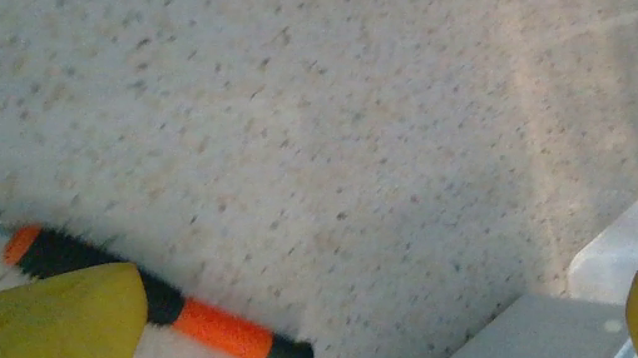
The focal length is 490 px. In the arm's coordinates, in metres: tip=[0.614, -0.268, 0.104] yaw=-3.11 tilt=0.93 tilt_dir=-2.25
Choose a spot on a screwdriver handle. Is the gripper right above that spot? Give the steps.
Screwdriver handle: pixel (166, 306)
Where the gripper would land: (212, 255)
Offset right in the image ≈ -0.016 m
Offset up in the image ≈ -0.012 m
Image right, in the arm's axes = (cos(yaw), sin(yaw)) = (cos(-3.11), sin(-3.11)) = (-1.000, -0.032)
Image up, in the arm's axes = (-sin(yaw), cos(yaw)) = (0.032, -1.000)
Move = offset right × image right + offset up × image up = -0.016 × (-1.000, -0.032) + (-0.012) × (0.032, -1.000) = (0.016, 0.013) m
New position = tip + move = (0.614, -0.268) + (0.016, 0.013) = (0.630, -0.255) m
Length of the move = √(0.016² + 0.013²) = 0.021 m
Lined up (within 0.02 m)? 0.021 ≥ 0.02, so no
